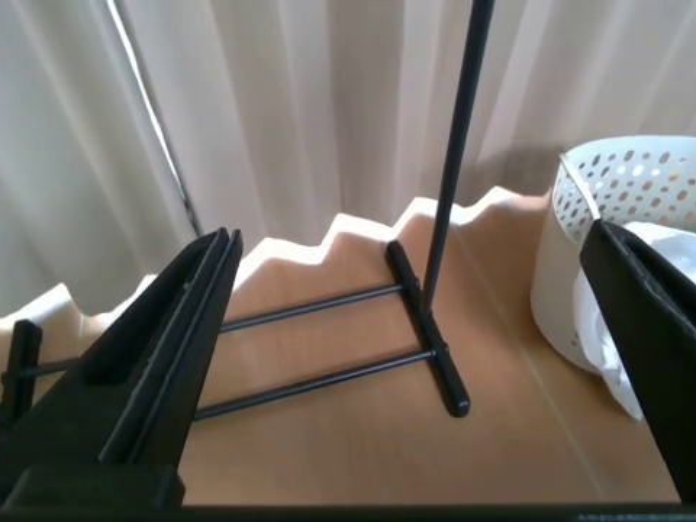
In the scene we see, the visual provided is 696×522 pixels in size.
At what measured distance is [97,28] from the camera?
2.017 feet

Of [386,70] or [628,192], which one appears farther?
[628,192]

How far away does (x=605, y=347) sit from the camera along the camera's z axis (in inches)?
24.36

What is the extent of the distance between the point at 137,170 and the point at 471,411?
0.700 meters

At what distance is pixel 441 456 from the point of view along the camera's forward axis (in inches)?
31.25

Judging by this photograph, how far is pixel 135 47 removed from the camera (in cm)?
63.9

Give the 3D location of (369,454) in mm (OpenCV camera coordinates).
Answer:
(38, 325, 799)

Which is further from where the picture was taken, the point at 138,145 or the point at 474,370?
the point at 474,370

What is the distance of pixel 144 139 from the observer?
0.732 meters

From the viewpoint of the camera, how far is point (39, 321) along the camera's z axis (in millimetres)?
978

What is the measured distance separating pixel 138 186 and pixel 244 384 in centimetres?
39.2

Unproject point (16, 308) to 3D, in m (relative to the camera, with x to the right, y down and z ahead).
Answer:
(-0.643, 0.092, 0.966)

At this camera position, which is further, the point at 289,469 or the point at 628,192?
the point at 628,192

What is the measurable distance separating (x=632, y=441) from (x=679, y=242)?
38.2 centimetres

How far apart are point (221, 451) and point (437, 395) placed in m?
0.386

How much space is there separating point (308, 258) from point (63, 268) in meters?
0.462

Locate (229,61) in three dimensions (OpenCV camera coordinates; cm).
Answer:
(-17.6, -30.3, 73.2)

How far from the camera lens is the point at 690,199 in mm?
882

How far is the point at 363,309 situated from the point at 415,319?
0.359 feet

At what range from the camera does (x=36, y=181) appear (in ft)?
2.475

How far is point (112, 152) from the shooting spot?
2.534 ft
